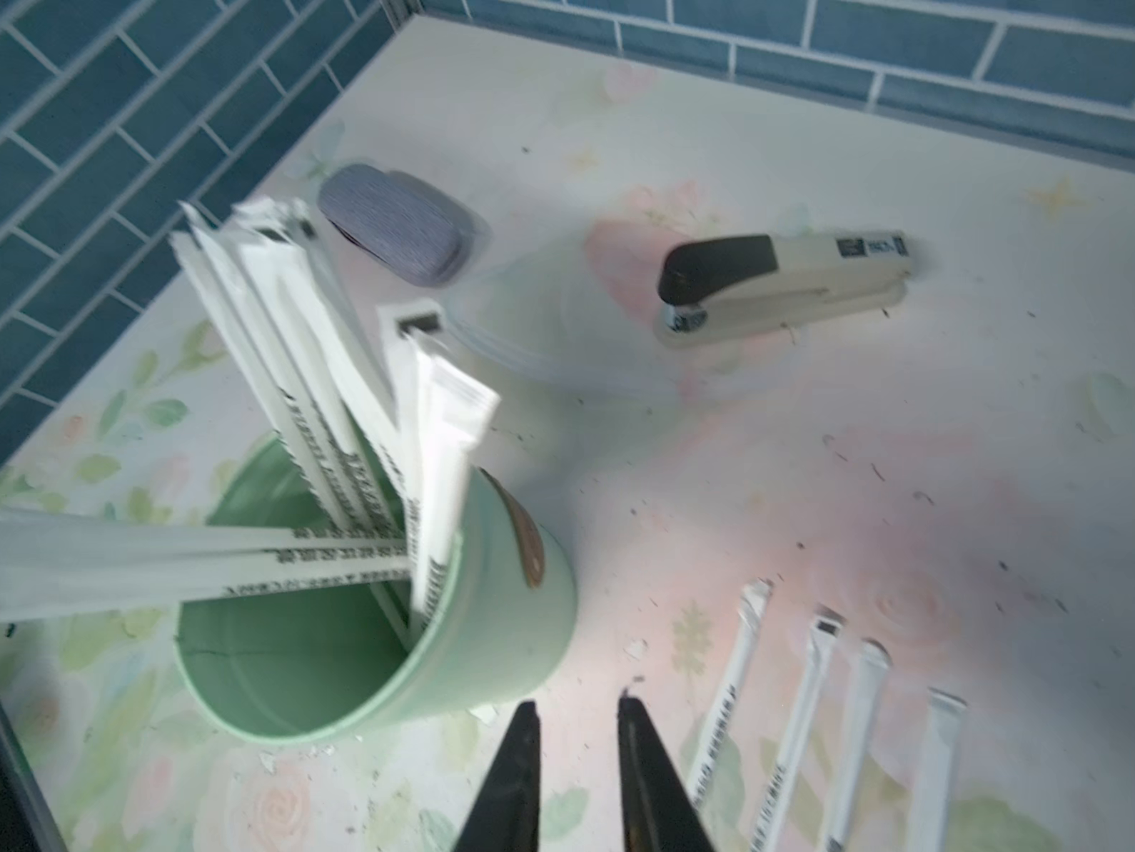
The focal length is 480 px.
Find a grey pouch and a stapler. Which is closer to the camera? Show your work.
Grey pouch: pixel (382, 216), depth ≈ 40.0 cm
Stapler: pixel (749, 283), depth ≈ 28.9 cm
Compare the depths: 28.9 < 40.0
Closer to the camera: stapler
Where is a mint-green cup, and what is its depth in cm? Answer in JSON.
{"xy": [297, 665], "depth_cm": 19.2}
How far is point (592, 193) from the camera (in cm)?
40.4
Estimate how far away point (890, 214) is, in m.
0.33
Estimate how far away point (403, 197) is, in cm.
40.3
